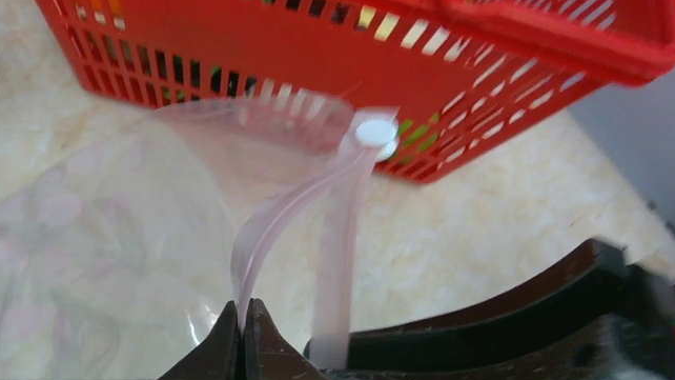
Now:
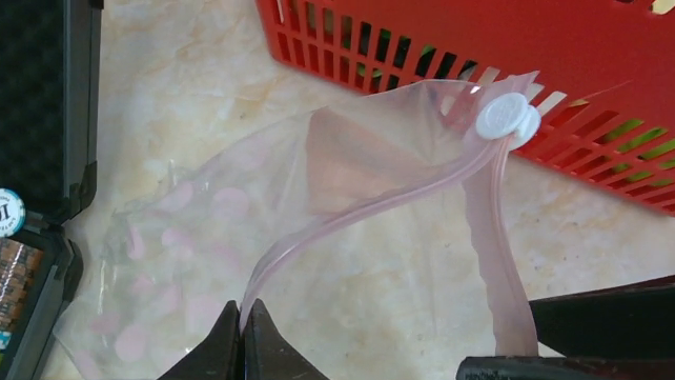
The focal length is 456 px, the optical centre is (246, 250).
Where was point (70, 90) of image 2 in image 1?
out of view
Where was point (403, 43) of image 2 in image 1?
[194, 66]
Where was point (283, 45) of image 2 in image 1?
[91, 77]
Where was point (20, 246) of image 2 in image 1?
out of view
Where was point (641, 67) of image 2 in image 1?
[364, 71]
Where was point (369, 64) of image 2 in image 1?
[171, 87]
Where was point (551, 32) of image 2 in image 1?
[299, 48]
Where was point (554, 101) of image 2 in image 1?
[320, 103]
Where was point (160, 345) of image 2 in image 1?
out of view
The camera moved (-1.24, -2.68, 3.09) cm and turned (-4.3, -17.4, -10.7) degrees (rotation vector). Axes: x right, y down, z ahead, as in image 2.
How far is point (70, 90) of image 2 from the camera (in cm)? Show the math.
In image 1: out of view, so can't triangulate
Depth by eye ≈ 31.9 cm
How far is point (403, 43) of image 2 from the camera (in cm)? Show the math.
In image 1: (194, 66)
Lens distortion: small
Without the rotation = (194, 66) rotated by (4.3, 17.4, 10.7) degrees = (375, 26)
Parallax in x = 375 - 403 = -28 px
Pixels from centre = 375 - 246 = 129 px
Depth = (focal length × move right - pixels from centre × move ahead) / parallax = (456 × (-1.24) - 129 × 3.09) / (-28) = (-565.44 - 398.61) / (-28) = -964.05 / (-28) = 34.4 cm
